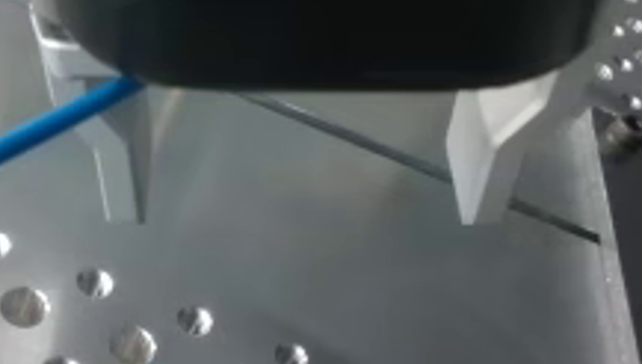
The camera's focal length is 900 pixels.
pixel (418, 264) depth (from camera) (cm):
20.6
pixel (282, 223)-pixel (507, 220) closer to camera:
pixel (282, 223)
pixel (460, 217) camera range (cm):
22.2
